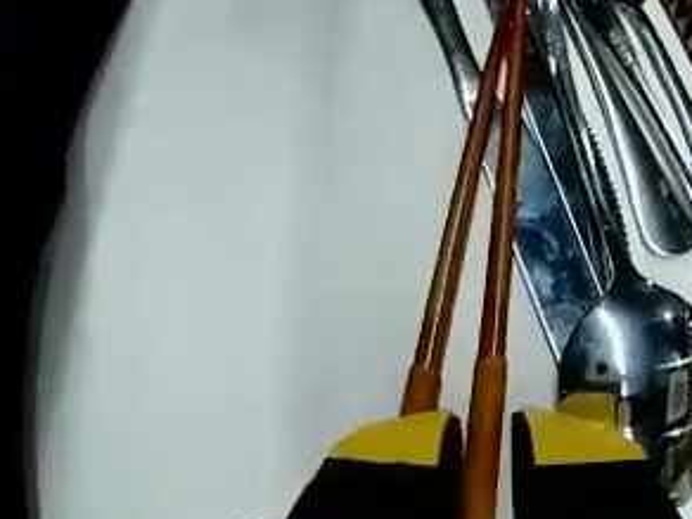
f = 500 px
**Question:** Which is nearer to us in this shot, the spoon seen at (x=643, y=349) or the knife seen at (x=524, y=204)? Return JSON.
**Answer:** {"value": "spoon"}

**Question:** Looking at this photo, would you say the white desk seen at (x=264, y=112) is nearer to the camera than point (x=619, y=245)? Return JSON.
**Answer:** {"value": false}

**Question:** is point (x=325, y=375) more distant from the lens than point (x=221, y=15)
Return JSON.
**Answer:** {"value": false}

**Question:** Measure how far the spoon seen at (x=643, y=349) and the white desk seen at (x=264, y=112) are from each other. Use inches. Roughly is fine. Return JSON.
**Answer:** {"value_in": 6}

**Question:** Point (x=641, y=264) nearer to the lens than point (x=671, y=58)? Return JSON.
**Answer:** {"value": true}

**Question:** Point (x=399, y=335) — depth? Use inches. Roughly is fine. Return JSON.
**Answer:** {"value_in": 6}

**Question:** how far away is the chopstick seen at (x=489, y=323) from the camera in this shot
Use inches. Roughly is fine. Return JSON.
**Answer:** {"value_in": 5}

